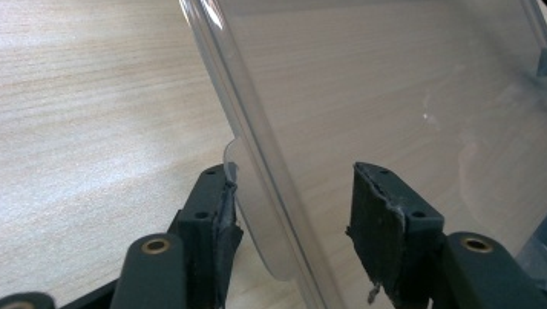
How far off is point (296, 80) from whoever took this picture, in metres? 0.160 metres.
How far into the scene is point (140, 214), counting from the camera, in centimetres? 10.0 centimetres.
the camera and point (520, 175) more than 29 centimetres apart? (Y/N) N.
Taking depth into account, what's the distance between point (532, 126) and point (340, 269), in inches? 9.6 inches.
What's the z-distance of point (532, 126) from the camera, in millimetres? 263 millimetres.
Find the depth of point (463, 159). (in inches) 7.8 inches.
